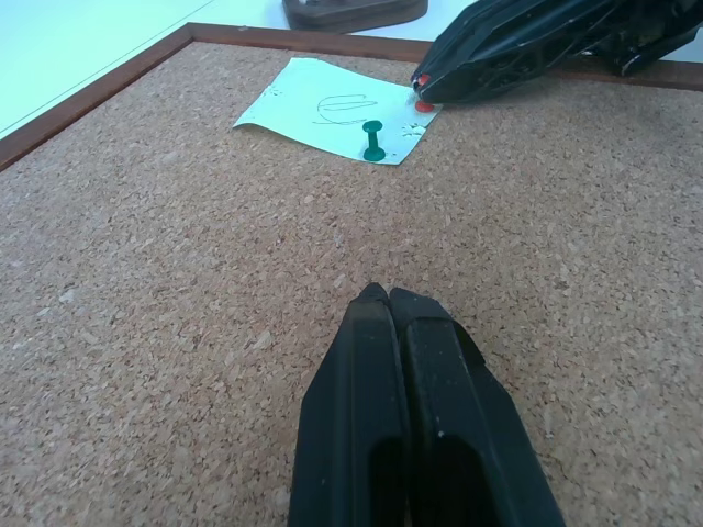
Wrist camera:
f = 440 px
Distance of the spot at (528, 329) from the lens?
Answer:
10.2 cm
Estimate the distance between the camera and the spot at (73, 332).
Answer:
11.3 cm
depth of the spot at (173, 189)
Answer:
15.0 cm
